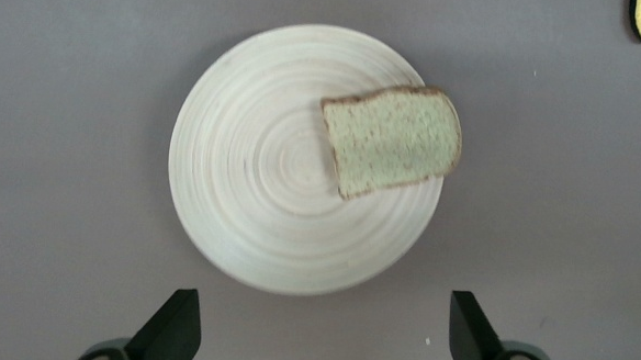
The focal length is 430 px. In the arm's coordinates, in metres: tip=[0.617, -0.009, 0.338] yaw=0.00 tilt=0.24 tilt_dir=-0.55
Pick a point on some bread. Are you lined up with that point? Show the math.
Bread: pixel (393, 136)
Spot straight below the gripper: (281, 150)
Offset right in the picture ≈ 0.120 m
Offset up in the picture ≈ 0.015 m
Picture right, in the arm's axes = (cos(yaw), sin(yaw)) = (cos(0.00), sin(0.00)) = (1.000, 0.000)
Picture up, in the arm's axes = (-sin(yaw), cos(yaw)) = (0.000, 1.000)
Move = offset right · picture right + offset up · picture up = 0.120 · (1.000, 0.000) + 0.015 · (0.000, 1.000) = (0.120, 0.015) m
New position = tip + move = (0.617, -0.009) + (0.120, 0.015) = (0.737, 0.006) m
Length of the move = √(0.120² + 0.015²) = 0.121 m
Lined up (within 0.02 m)? 0.121 ≥ 0.02, so no
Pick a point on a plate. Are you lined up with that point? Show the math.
Plate: pixel (261, 207)
Spot straight below the gripper: (281, 150)
Offset right in the picture ≈ -0.025 m
Offset up in the picture ≈ -0.066 m
Picture right, in the arm's axes = (cos(yaw), sin(yaw)) = (cos(0.00), sin(0.00)) = (1.000, 0.000)
Picture up, in the arm's axes = (-sin(yaw), cos(yaw)) = (0.000, 1.000)
Move = offset right · picture right + offset up · picture up = -0.025 · (1.000, 0.000) + (-0.066) · (0.000, 1.000) = (-0.025, -0.066) m
New position = tip + move = (0.617, -0.009) + (-0.025, -0.066) = (0.592, -0.075) m
Length of the move = √((-0.025)² + (-0.066)²) = 0.071 m
Lined up (within 0.02 m)? 0.071 ≥ 0.02, so no
